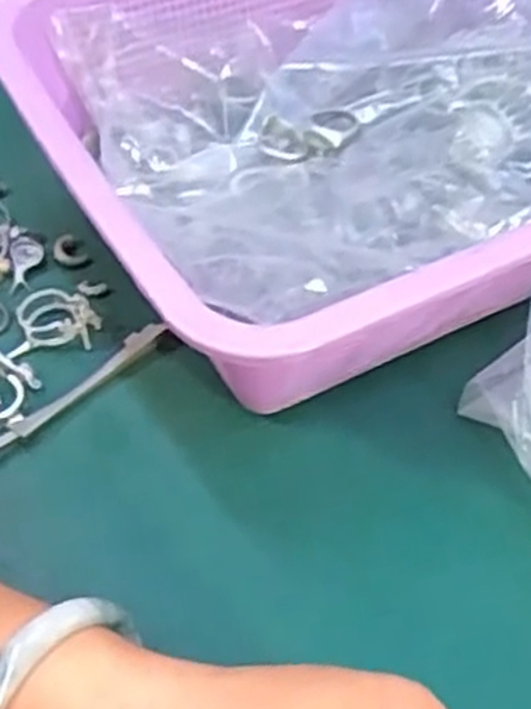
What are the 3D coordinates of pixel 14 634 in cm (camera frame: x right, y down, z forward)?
(-6.6, 7.4, 23.0)

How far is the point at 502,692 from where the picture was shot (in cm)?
29.9

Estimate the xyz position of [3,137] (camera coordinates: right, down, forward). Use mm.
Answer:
(-124, -99, 466)

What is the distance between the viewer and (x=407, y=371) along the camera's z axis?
386 millimetres

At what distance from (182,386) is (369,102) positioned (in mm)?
159

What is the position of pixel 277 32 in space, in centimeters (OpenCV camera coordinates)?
(0.7, -14.8, 46.2)

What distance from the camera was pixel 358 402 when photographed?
37.6cm

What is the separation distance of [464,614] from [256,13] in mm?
298

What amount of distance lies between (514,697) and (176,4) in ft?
1.09

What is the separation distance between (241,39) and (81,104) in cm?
8.4

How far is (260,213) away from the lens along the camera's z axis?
1.277 feet

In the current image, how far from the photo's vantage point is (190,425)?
37.2cm

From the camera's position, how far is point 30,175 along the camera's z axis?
0.45 meters

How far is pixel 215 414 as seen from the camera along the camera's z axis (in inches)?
14.79

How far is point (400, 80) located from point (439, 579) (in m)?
0.23

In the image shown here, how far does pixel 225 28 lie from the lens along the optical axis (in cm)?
45.1

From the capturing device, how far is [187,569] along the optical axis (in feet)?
1.08

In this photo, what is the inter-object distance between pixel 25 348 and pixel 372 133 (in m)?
0.18
